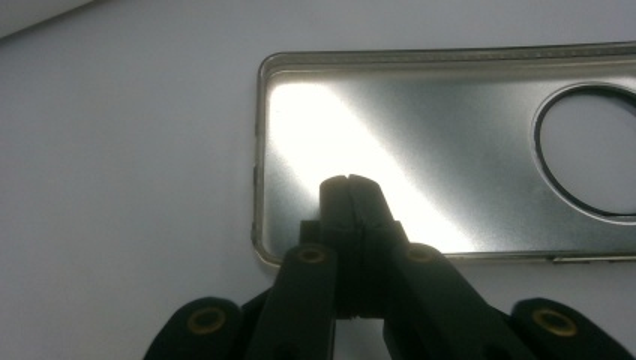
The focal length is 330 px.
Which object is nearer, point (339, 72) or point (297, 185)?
point (297, 185)

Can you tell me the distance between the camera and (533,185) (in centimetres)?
12.0

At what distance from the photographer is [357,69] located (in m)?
0.133

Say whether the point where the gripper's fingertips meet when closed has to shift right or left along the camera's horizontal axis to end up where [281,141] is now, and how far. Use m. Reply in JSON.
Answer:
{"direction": "left", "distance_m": 0.022}

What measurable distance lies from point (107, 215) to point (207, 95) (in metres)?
0.058

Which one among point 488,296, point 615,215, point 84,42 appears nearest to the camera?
point 488,296

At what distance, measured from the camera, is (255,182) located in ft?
0.352

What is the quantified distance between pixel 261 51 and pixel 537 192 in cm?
12.0

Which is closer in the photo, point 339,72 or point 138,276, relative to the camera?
point 138,276

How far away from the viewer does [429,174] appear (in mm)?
121

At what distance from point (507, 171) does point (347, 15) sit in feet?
0.302

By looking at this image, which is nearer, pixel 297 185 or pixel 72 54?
pixel 297 185

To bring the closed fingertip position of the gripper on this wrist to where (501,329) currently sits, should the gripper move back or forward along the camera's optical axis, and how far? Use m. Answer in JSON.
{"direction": "back", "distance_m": 0.062}

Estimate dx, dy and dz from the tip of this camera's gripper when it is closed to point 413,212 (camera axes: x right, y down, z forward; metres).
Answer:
(0.023, 0.004, -0.003)

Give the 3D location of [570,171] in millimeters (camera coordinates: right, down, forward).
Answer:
(95, -3, 121)

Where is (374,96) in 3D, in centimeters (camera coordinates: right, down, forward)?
(2.3, -3.3, 13.0)

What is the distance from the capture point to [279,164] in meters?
0.103

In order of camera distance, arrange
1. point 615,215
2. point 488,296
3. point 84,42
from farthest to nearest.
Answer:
point 84,42 → point 615,215 → point 488,296

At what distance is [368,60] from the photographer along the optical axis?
0.440 ft

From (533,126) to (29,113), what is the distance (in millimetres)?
197

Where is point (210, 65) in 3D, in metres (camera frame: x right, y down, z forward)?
(-0.044, -0.047, 0.134)

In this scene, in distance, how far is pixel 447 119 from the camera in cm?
12.7

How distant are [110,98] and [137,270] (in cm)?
7.0

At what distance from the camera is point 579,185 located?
0.119 metres

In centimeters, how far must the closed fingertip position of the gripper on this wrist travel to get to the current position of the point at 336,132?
2.7

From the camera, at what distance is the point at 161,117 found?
127 mm
